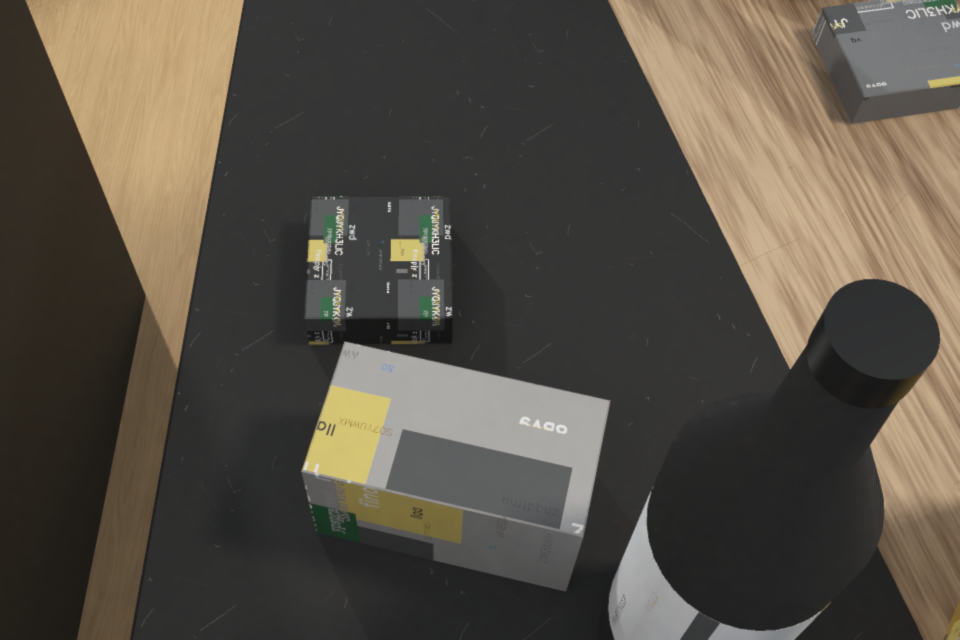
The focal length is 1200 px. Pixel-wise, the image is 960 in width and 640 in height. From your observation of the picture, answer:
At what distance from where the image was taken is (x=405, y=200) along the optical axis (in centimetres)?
65.7

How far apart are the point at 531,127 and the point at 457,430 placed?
0.25 meters

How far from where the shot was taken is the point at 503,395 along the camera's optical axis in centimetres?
54.4

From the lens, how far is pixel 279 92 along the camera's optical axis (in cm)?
72.9

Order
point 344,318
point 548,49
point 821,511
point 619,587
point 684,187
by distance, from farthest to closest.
point 548,49 → point 684,187 → point 344,318 → point 619,587 → point 821,511

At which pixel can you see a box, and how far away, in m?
(379, 270), 0.634 m

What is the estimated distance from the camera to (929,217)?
69.8cm

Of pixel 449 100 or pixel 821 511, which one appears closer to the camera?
pixel 821 511

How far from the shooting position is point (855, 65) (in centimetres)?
72.0

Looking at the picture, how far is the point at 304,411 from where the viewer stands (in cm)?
62.4

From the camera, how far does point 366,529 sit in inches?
22.43

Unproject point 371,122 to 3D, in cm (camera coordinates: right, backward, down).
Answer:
(-6.5, -72.0, -11.8)

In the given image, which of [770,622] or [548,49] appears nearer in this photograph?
[770,622]

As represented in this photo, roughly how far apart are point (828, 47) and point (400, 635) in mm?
444

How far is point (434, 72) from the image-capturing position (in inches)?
29.16

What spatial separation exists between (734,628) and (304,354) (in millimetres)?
298

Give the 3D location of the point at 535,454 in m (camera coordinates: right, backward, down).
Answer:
(0.025, -0.530, 0.059)

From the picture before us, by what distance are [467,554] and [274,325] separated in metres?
0.17
